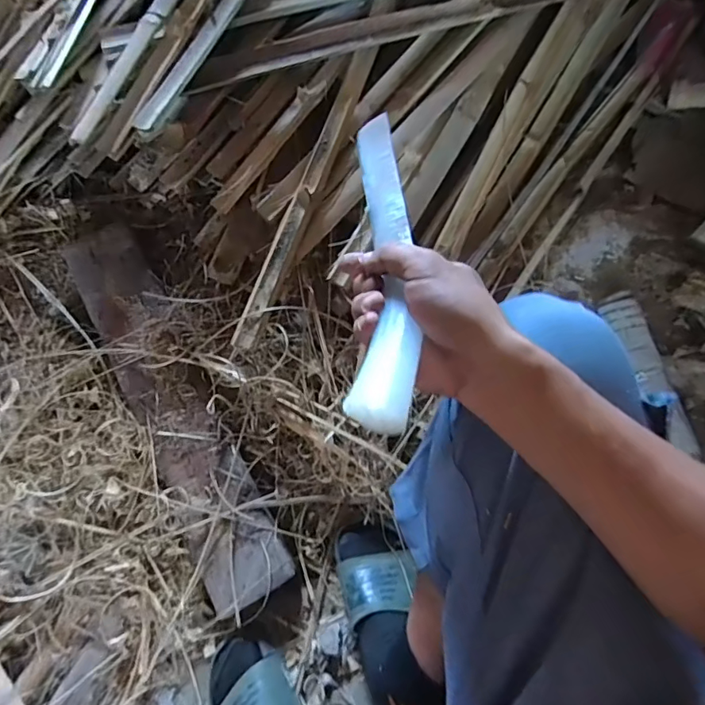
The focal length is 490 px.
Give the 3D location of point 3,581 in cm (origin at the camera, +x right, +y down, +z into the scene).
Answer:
(-50.7, 33.3, 71.2)

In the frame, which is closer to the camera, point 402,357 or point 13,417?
point 402,357

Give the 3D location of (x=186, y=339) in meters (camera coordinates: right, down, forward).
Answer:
(-0.265, -0.021, 0.784)

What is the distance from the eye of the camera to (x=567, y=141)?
0.849 meters

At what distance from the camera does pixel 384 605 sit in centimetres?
61.6

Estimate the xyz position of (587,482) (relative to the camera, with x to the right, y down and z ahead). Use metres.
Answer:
(0.145, 0.080, 0.303)

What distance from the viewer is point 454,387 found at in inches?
12.47

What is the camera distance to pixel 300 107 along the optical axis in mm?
780

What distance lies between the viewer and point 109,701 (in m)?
0.679

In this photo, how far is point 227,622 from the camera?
2.206ft

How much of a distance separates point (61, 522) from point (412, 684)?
55.0 centimetres

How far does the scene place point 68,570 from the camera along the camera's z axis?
717 mm

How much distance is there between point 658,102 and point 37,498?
1.216 metres

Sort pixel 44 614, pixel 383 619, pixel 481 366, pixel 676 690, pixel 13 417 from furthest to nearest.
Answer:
pixel 13 417 > pixel 44 614 > pixel 383 619 > pixel 676 690 > pixel 481 366

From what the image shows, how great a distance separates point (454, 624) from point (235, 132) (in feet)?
2.479

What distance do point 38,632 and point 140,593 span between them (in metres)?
0.155

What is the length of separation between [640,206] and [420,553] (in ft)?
2.275

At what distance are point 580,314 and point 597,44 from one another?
0.718m

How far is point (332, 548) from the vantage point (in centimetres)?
72.0

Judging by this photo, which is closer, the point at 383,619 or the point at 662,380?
the point at 383,619

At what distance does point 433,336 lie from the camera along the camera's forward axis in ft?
1.031

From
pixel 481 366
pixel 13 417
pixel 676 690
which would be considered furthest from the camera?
pixel 13 417

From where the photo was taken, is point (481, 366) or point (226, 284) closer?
point (481, 366)
